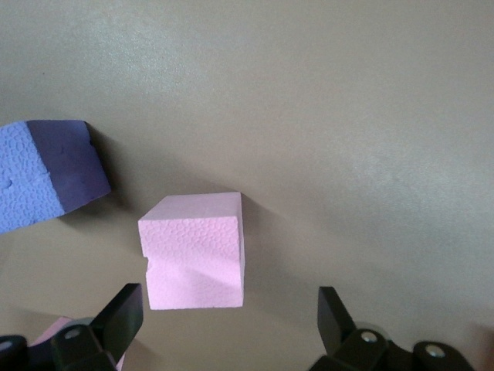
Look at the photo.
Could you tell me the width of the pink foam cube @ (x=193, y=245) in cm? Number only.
6.1
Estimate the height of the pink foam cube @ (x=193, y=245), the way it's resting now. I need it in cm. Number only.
6.2
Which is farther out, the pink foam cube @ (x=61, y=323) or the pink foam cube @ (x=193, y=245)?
pink foam cube @ (x=61, y=323)
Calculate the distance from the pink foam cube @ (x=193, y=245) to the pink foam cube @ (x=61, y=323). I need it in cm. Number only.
17.1
